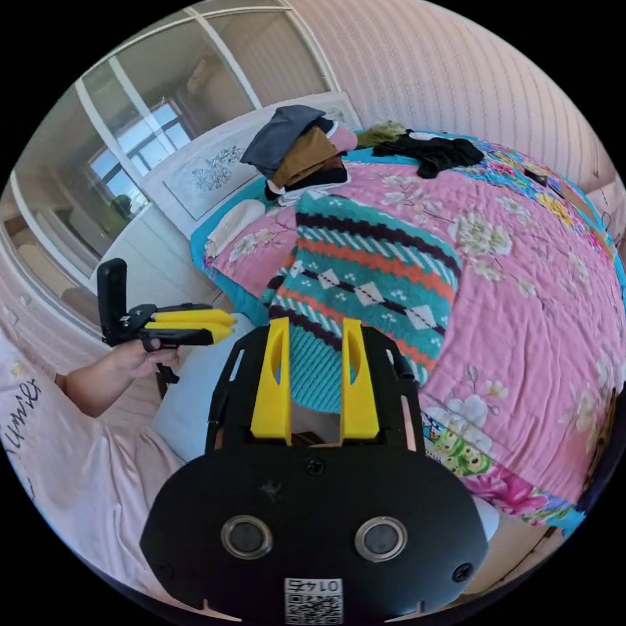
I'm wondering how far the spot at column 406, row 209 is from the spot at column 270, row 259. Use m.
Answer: 0.431 m
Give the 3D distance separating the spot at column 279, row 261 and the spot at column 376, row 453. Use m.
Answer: 0.511 m
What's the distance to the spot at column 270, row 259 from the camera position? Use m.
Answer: 0.527 m
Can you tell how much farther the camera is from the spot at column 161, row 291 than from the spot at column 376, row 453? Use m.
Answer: 1.086 m
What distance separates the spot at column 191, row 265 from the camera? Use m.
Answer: 1.209 m
